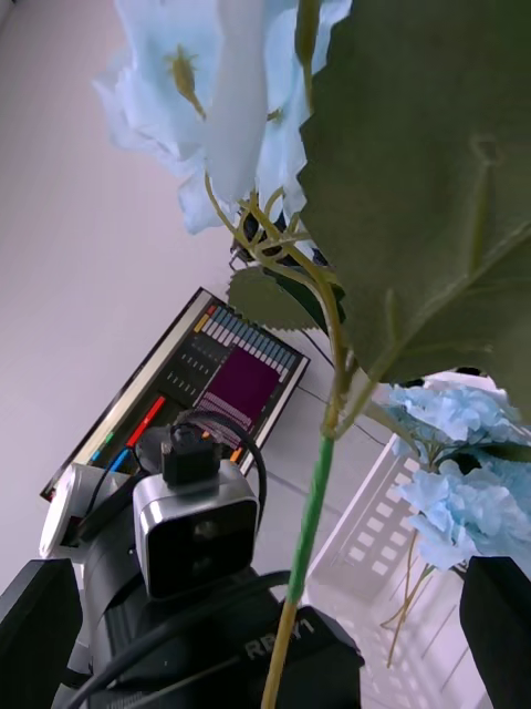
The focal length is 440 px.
Operator: More than 1 meter between the camera and pixel (60, 448)?
Robot: yes
Operator: What's the camera depth reading for pixel (23, 258)? Report lengths in m. Round it. Use a full sentence.
Robot: Looking through the camera, pixel (23, 258) is about 2.1 meters away.
Operator: Checking: how far is pixel (462, 682) from my camera right now? Report lengths in m. Round it. Use a full sentence.
Robot: The range from the camera to pixel (462, 682) is 0.4 meters.
Operator: What's the camera depth reading for pixel (126, 229)? Report lengths in m. Round it. Use a full sentence.
Robot: Looking through the camera, pixel (126, 229) is about 2.1 meters away.
